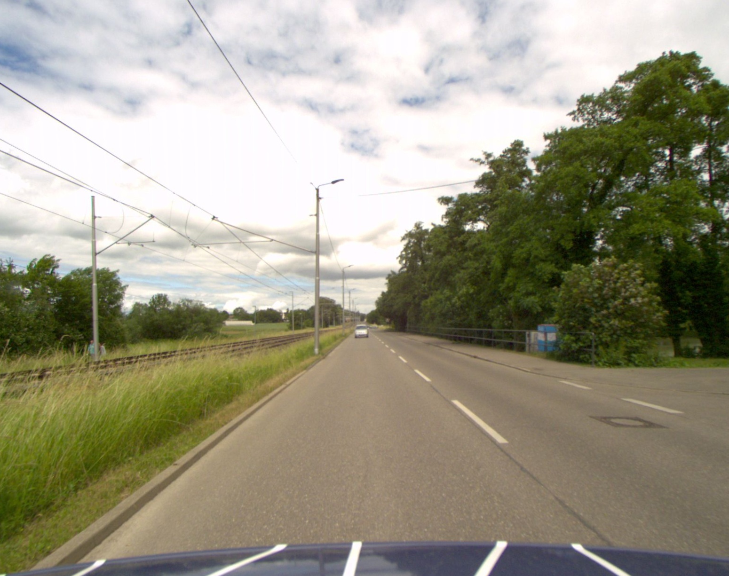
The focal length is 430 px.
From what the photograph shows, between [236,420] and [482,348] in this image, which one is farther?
[482,348]

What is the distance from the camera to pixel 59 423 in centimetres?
408

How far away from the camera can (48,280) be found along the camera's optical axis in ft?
91.5

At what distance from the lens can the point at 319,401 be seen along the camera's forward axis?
9260 mm

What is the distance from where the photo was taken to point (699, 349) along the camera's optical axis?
27668 mm

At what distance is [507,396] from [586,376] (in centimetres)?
502

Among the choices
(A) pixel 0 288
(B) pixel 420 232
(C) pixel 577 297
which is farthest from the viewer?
(B) pixel 420 232

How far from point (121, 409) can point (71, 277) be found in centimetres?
3192

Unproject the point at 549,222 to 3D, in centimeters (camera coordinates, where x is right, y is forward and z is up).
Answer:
(950, 2255, 328)

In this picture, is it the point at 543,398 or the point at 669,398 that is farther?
the point at 669,398

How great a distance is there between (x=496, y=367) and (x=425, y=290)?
41.7m

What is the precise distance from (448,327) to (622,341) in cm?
2730

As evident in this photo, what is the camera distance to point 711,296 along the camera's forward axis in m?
25.5

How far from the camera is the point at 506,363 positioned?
56.2 feet

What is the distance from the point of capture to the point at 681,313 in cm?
2742

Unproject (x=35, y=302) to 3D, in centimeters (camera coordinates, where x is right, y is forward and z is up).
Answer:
(-2062, 2658, -94)

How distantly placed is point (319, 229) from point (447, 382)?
41.8 ft

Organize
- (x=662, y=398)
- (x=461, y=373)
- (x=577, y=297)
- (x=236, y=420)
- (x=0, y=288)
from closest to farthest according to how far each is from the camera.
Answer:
1. (x=236, y=420)
2. (x=662, y=398)
3. (x=461, y=373)
4. (x=577, y=297)
5. (x=0, y=288)

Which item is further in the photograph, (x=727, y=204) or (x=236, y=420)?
(x=727, y=204)

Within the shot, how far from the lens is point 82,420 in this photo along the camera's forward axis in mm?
4292

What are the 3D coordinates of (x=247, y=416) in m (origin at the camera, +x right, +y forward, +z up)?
(-2.14, 7.63, -2.36)

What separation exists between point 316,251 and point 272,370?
11.1 m

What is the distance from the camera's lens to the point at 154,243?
2209 centimetres
